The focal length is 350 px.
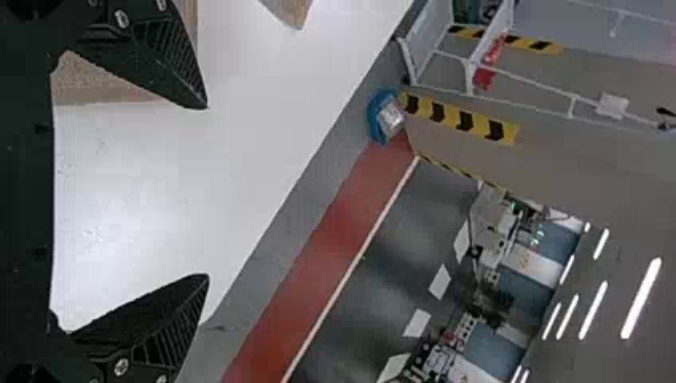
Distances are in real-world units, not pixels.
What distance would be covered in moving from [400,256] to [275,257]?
2287 millimetres

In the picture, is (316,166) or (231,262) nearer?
(231,262)

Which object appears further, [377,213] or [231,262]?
[377,213]

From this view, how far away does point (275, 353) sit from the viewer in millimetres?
2459

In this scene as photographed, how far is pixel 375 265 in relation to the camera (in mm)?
3435

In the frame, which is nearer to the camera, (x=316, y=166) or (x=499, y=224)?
(x=316, y=166)

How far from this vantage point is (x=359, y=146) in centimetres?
223.2

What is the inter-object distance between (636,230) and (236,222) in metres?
2.56

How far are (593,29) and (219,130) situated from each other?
2473 millimetres

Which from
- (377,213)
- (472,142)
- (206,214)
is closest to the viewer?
(206,214)

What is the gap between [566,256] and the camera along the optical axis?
11.01m

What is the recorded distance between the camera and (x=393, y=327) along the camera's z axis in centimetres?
513.7

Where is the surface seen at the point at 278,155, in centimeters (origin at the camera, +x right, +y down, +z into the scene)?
(-8.6, -4.6, 46.1)

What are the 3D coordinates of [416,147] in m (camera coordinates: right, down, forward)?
(0.608, -0.349, 2.854)

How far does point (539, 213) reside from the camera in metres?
10.13

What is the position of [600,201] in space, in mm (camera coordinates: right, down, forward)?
(1540, 71, 2054)

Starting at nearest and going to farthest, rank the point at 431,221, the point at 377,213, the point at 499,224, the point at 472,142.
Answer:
the point at 472,142
the point at 377,213
the point at 431,221
the point at 499,224

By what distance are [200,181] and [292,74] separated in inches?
6.60

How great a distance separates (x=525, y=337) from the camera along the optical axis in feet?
36.45

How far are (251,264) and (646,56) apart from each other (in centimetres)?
243.5

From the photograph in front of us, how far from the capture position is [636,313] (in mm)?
4771

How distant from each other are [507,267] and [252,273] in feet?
39.60

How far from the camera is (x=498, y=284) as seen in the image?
476.64 inches
